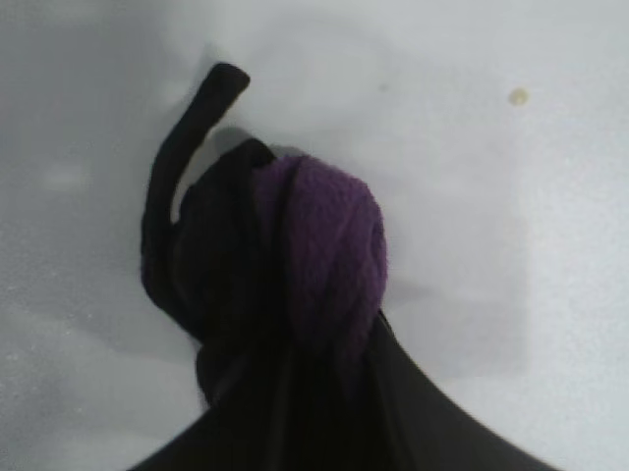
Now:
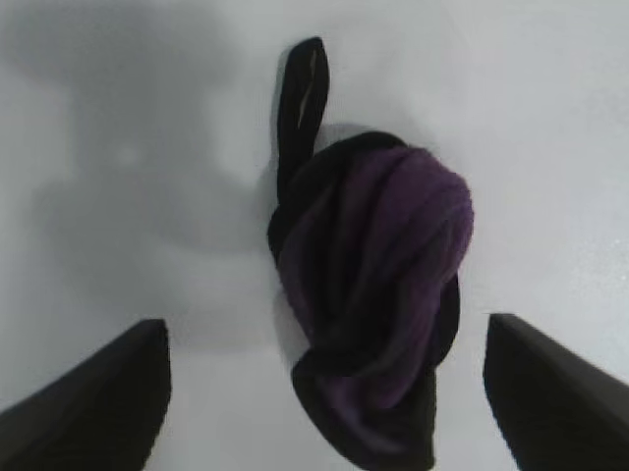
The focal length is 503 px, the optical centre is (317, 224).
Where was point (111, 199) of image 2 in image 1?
out of view
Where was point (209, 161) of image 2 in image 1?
out of view
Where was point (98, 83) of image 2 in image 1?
out of view
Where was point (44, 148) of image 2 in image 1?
out of view
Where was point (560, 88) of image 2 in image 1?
[363, 144]
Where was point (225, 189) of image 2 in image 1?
out of view
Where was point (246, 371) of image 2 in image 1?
out of view
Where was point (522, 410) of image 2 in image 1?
on the gripper
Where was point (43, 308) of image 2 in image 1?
out of view
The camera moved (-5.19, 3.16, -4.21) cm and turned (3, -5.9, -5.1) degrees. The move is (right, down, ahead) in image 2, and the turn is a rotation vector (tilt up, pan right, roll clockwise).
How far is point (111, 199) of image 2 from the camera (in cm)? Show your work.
Match in image 1: out of view, so can't triangulate
Depth by eye ~ 18.3 cm
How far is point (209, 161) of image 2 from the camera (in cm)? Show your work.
Match in image 1: out of view, so can't triangulate
Depth by eye ~ 17.7 cm
